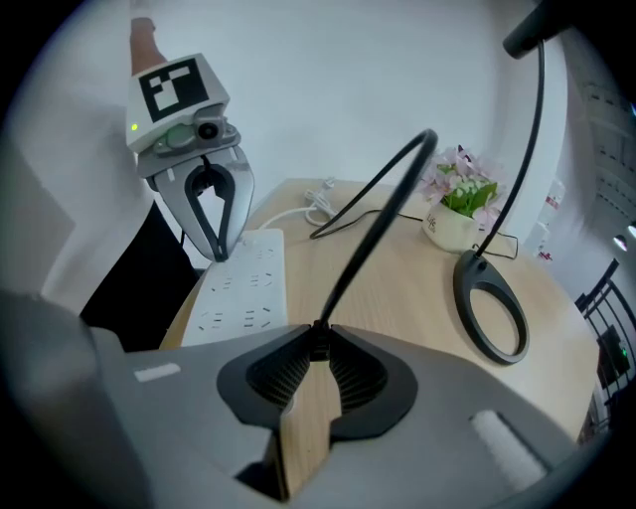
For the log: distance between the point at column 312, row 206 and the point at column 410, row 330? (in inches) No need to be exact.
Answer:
distance from the point at column 312, row 206 to the point at column 410, row 330 is roughly 13 in
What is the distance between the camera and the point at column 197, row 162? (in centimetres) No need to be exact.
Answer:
The z-distance from the camera to the point at column 197, row 162 is 11 cm.
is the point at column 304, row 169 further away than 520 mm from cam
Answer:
yep
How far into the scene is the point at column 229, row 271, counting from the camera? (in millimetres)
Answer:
The camera sees the point at column 229, row 271 at a depth of 154 mm.
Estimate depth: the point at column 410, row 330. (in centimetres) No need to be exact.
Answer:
The point at column 410, row 330 has a depth from the camera of 14 cm.
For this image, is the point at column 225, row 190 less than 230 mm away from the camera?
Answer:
yep
